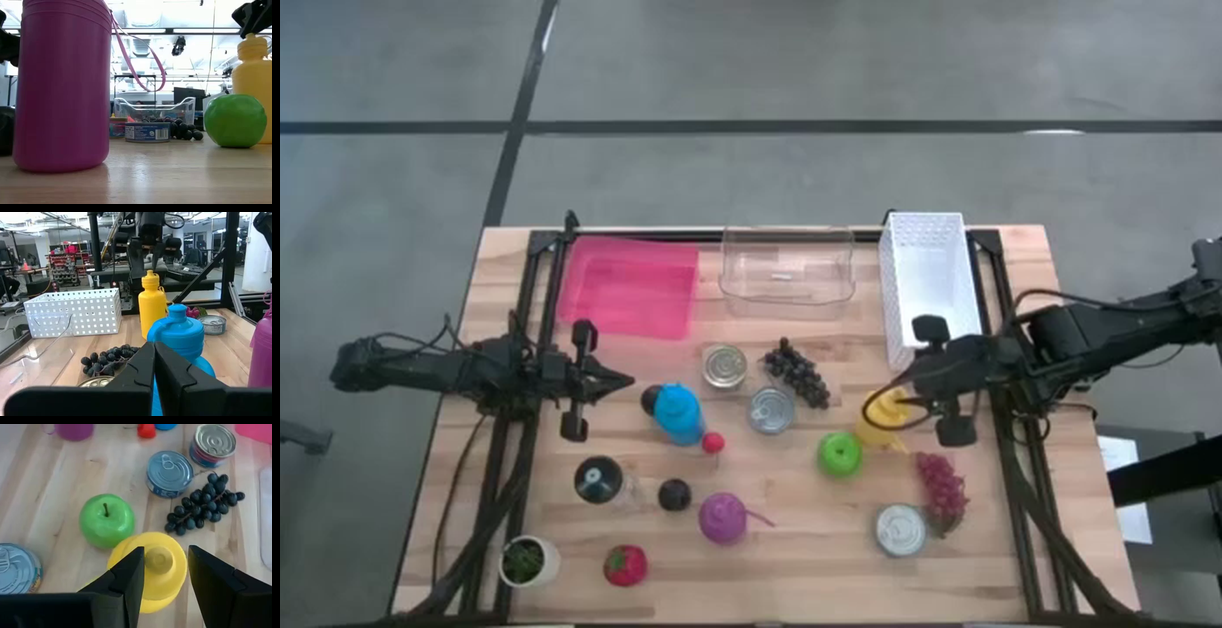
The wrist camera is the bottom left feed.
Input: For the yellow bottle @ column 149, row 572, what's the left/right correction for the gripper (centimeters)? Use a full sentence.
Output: Relative to the jaws, the side-to-side position of the yellow bottle @ column 149, row 572 is 1.2 cm to the left.
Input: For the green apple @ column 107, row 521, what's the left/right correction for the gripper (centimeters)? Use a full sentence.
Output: Relative to the jaws, the side-to-side position of the green apple @ column 107, row 521 is 7.1 cm to the left.
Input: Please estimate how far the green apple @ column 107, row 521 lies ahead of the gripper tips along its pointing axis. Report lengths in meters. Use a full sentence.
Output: Counting only the direction the gripper points, the green apple @ column 107, row 521 is ahead of the jaw tips by 0.138 m.
